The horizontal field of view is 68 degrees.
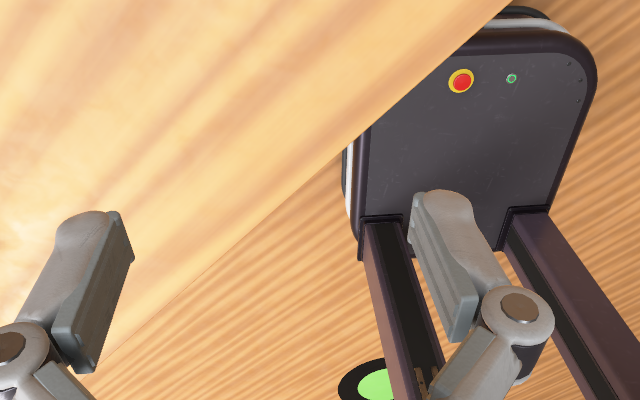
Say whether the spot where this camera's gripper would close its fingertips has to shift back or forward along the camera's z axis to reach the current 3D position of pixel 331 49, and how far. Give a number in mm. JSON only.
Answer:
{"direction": "forward", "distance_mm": 229}

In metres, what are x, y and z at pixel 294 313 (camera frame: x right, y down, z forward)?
(-0.092, 0.409, 1.708)

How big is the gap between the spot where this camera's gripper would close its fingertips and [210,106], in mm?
270

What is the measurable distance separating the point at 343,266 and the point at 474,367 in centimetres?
151.1

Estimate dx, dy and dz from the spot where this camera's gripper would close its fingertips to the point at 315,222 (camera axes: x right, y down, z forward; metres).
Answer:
(-0.002, 0.063, 1.324)

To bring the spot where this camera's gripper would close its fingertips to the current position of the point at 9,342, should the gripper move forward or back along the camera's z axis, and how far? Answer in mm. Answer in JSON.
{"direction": "back", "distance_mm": 37}

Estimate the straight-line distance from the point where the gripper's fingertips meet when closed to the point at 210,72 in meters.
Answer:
0.261

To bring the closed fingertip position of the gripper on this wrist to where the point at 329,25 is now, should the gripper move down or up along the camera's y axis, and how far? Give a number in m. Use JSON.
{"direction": "up", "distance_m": 0.130}

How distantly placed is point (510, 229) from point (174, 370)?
4.578ft

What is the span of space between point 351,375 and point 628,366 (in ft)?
4.423

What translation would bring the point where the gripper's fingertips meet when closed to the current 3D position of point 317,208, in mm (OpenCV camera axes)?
(5, 20, 1290)

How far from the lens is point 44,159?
1.258 feet

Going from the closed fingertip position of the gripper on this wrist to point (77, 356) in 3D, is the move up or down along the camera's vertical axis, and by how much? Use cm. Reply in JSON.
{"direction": "down", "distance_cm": 2.4}

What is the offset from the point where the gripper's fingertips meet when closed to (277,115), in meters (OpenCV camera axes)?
(-0.022, -0.073, 0.258)

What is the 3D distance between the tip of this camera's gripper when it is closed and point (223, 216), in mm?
328

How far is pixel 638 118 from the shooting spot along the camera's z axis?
4.305 ft

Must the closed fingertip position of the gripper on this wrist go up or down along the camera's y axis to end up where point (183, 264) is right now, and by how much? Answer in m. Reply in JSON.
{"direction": "down", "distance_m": 0.059}

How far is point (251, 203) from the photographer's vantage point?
431 millimetres

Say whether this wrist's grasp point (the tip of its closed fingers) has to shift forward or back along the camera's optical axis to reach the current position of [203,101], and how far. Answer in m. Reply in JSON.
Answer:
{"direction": "forward", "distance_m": 0.245}

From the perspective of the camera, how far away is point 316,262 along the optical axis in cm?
155.3
